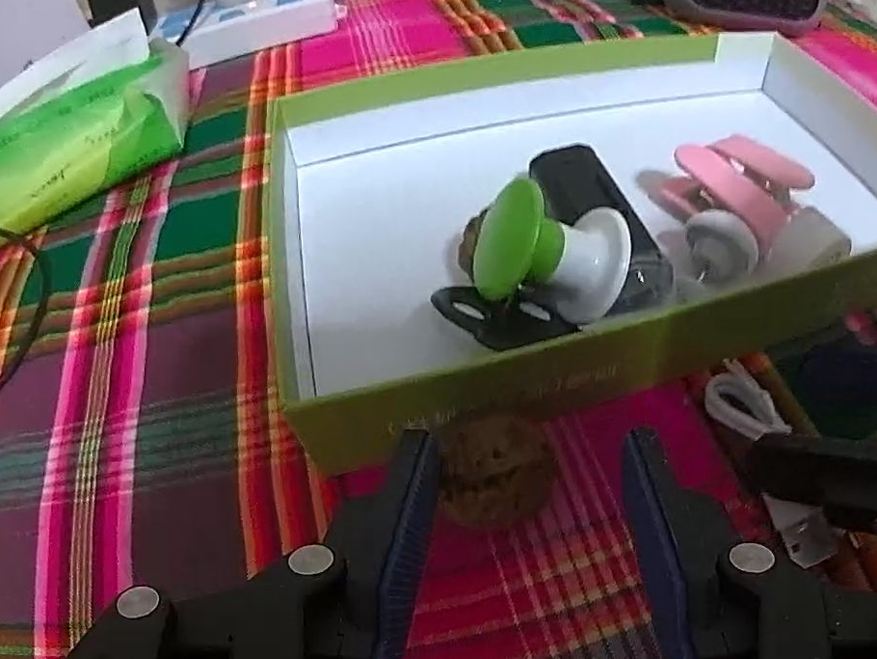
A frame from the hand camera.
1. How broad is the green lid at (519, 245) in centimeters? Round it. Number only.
2
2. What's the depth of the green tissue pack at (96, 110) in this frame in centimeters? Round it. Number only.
22
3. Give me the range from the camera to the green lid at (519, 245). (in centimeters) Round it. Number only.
15
